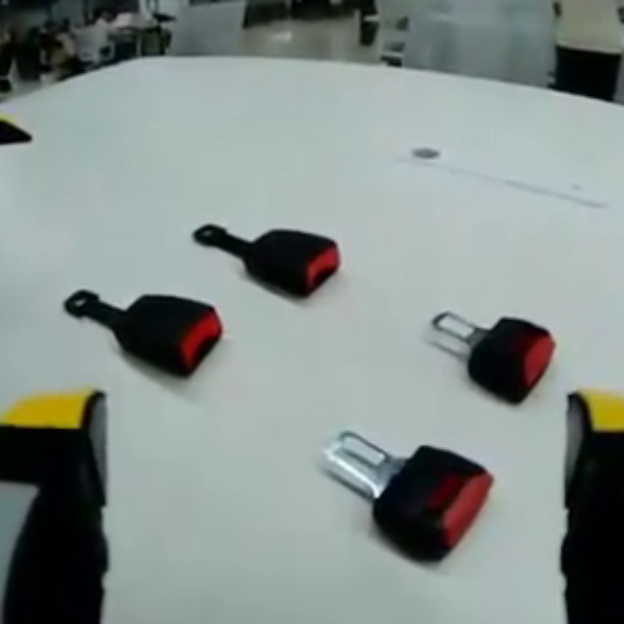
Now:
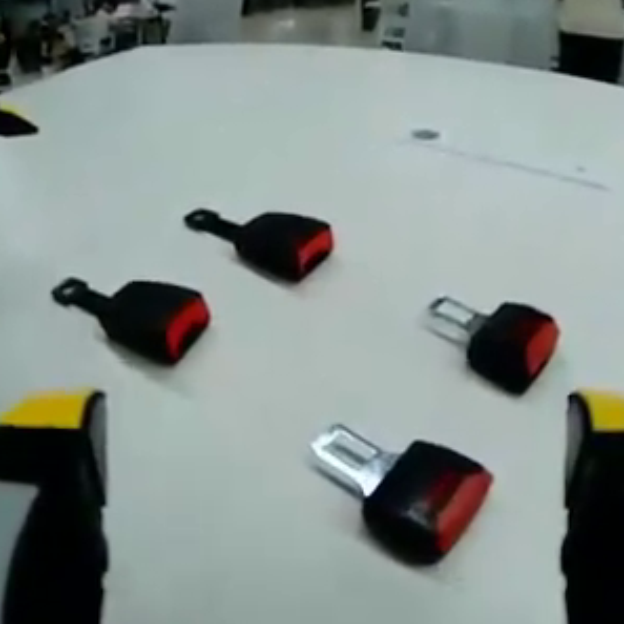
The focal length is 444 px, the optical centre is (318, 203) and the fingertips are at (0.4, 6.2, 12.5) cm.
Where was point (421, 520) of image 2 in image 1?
[428, 518]
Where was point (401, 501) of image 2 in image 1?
[408, 502]
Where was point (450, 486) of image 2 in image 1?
[453, 488]
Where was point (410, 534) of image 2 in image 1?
[418, 531]
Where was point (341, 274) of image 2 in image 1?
[347, 289]
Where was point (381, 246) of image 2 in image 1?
[384, 261]
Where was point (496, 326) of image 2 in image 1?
[496, 339]
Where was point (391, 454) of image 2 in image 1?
[399, 459]
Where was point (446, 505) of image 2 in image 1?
[451, 505]
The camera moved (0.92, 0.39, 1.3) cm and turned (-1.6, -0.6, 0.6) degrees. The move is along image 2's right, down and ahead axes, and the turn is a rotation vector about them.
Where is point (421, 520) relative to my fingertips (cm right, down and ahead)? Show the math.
In image 1: (428, 518)
Lens distortion: too large to triangulate
Estimated depth ≈ 14.5 cm
Right of the camera ≈ 4.2 cm
Down from the camera ≈ 13.0 cm
Offset = (right, down, depth) − fingertips = (4.2, 13.0, 14.5) − (0.4, 6.2, 12.5) = (3.8, 6.8, 2.0) cm
Between the fingers? no
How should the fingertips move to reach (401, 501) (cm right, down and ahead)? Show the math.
In image 1: (408, 502)
Lens distortion: too large to triangulate
Estimated depth ≈ 15.5 cm
Right of the camera ≈ 3.5 cm
Down from the camera ≈ 12.6 cm
Offset = (right, down, depth) − fingertips = (3.5, 12.6, 15.5) − (0.4, 6.2, 12.5) = (3.1, 6.4, 3.0) cm
Between the fingers? no
